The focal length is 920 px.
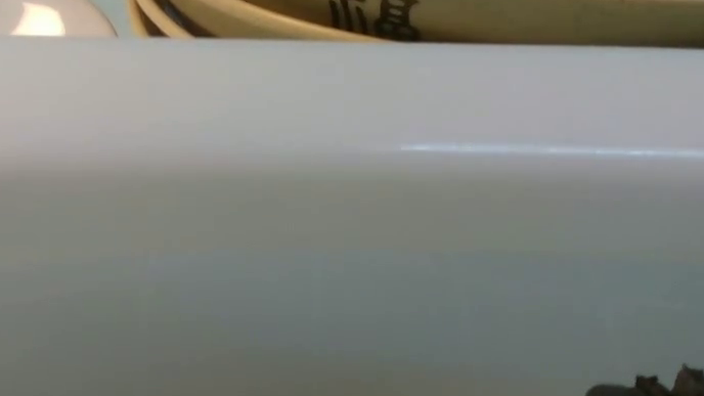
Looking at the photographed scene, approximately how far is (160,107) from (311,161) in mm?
24

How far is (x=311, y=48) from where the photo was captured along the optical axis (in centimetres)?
15.0

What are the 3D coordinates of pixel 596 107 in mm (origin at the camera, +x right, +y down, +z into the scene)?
(37, -14, 144)

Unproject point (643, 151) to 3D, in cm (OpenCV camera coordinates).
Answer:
(4.3, -0.7, 13.9)

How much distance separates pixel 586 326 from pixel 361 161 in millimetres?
63

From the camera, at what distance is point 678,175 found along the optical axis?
140 millimetres

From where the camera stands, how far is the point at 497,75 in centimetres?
14.8

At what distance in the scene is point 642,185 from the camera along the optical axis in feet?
0.462

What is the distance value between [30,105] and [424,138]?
0.057m

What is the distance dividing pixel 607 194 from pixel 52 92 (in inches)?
3.32

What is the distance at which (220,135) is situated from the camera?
0.131 m

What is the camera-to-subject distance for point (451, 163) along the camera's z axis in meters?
0.135

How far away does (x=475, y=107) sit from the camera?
0.464 ft

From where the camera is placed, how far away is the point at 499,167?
13.6 centimetres

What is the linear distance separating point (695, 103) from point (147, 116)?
0.084m

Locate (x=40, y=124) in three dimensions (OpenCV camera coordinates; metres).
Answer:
(-0.044, -0.010, 0.130)

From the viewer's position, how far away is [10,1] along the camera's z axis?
0.959ft
